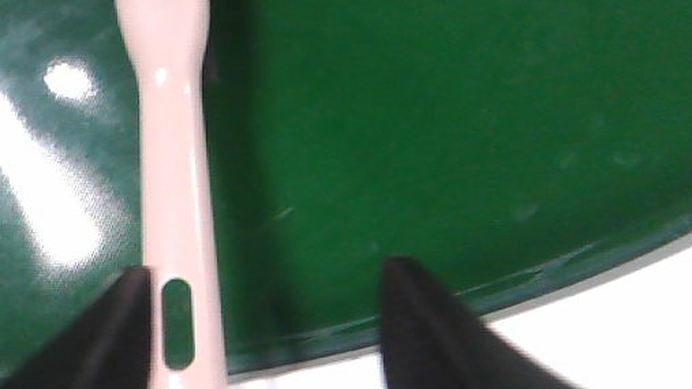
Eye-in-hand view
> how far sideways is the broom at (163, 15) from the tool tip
Left: 3.8 cm.
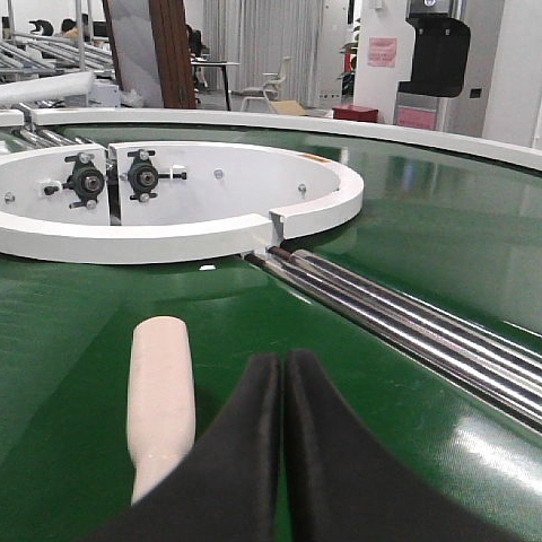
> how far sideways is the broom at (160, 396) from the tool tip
Left: 6.7 cm.
